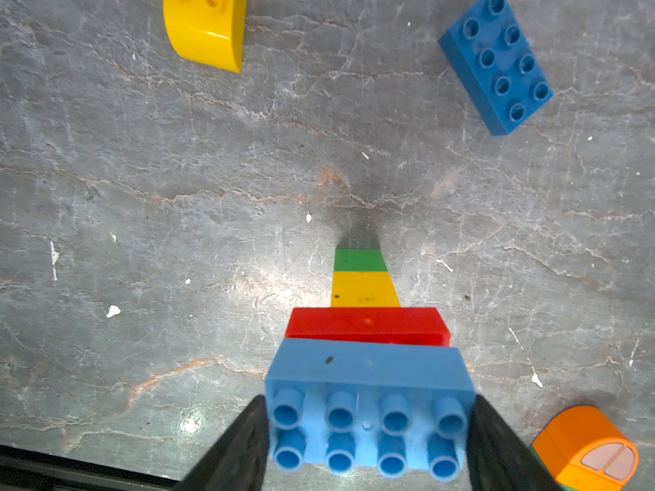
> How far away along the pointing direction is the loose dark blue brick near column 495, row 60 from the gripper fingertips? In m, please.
About 0.115 metres
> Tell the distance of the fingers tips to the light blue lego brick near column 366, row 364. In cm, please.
About 1.5 centimetres
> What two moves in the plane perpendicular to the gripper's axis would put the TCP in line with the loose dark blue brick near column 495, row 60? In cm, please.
6.8 centimetres to the right, 10.1 centimetres up
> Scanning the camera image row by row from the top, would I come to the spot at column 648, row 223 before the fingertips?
Yes
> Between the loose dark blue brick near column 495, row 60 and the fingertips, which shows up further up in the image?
The loose dark blue brick near column 495, row 60
